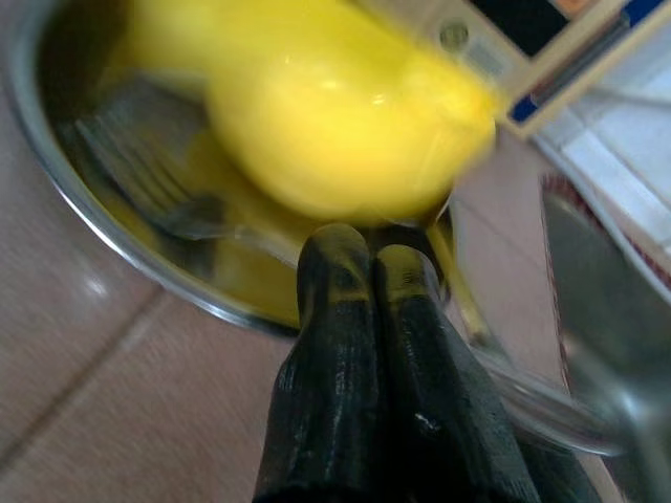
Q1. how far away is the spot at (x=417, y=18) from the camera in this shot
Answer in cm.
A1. That's 29 cm.

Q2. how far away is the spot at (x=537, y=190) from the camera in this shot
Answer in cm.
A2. That's 37 cm.

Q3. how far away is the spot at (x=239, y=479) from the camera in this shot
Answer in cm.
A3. That's 11 cm.

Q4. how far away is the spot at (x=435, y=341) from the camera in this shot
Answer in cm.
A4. That's 6 cm.

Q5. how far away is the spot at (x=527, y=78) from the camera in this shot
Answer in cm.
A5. That's 30 cm.

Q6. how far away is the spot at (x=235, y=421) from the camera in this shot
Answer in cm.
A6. That's 12 cm.

